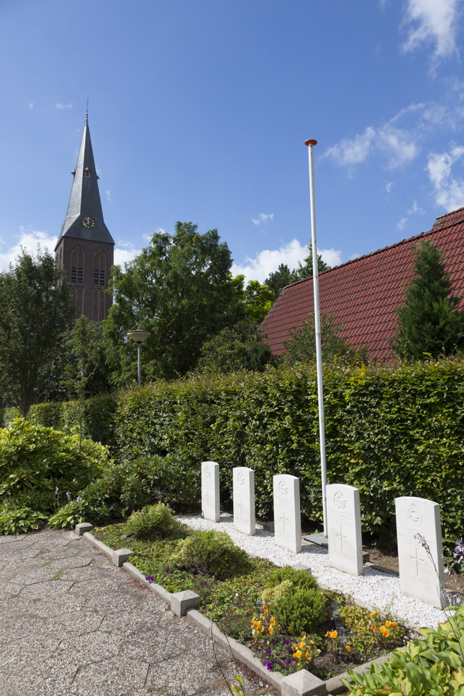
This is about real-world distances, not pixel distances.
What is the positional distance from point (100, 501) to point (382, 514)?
466cm

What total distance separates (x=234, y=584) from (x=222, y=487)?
13.0 ft

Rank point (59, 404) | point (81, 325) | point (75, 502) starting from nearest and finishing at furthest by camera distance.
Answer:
point (75, 502) → point (81, 325) → point (59, 404)

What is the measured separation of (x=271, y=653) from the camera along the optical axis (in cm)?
308

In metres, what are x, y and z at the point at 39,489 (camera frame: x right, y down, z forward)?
(-3.48, 2.56, 7.95)

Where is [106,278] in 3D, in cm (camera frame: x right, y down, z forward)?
(-1777, -992, 6241)

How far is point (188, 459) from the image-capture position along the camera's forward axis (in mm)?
8711

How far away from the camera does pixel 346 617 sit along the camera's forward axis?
139 inches

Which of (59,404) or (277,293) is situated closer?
(59,404)

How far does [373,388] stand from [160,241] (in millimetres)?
17379

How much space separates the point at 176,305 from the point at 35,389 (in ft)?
23.4

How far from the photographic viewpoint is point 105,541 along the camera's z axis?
6.15 meters

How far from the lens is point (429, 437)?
508cm

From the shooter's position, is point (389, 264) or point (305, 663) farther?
point (389, 264)

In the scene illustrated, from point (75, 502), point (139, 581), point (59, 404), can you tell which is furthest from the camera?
point (59, 404)

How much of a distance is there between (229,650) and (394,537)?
318 centimetres

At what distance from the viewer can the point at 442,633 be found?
240cm

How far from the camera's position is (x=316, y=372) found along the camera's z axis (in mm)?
6656

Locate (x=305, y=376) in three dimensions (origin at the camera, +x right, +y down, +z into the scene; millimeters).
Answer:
(1106, 426, 6656)

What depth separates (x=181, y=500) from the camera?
8.02 metres

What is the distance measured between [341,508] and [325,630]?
167 centimetres

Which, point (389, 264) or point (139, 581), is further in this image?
point (389, 264)

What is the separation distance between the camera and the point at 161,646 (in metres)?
3.41
